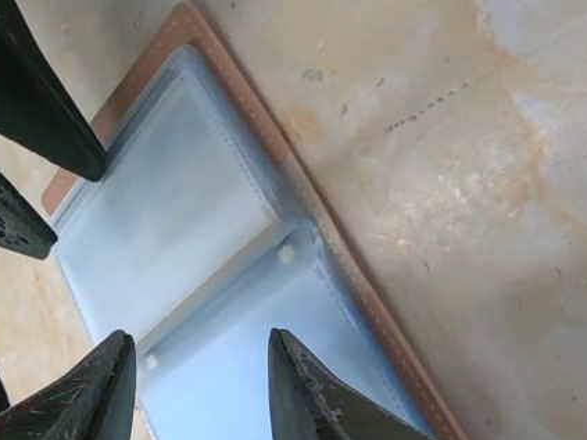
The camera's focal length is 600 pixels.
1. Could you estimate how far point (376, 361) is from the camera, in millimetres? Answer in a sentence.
The distance from the camera to point (376, 361) is 157 millimetres.
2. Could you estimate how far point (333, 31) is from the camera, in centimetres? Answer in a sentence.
Point (333, 31) appears at a camera distance of 15.9 centimetres.
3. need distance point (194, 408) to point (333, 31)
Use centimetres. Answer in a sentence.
The vector from point (194, 408) to point (333, 31) has a length of 12.0 centimetres.
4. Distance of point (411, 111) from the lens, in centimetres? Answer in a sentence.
Looking through the camera, point (411, 111) is about 15.0 centimetres away.
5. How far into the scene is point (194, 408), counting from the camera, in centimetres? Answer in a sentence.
Point (194, 408) lies at roughly 18.8 centimetres from the camera.
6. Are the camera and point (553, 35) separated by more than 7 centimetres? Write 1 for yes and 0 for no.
1
